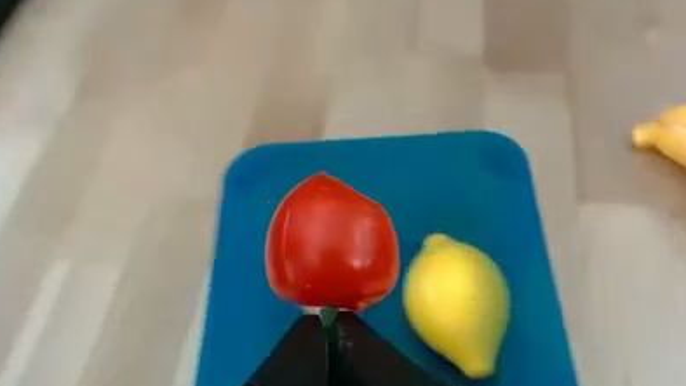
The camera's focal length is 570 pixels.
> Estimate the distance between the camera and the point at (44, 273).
30 centimeters
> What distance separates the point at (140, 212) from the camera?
32 centimeters
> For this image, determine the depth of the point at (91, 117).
38 centimeters
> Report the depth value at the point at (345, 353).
8 centimeters
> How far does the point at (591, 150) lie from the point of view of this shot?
33 centimeters
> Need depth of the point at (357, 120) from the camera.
36 centimeters
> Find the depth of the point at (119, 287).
29 centimeters
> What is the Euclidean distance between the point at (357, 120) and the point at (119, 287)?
17 centimeters
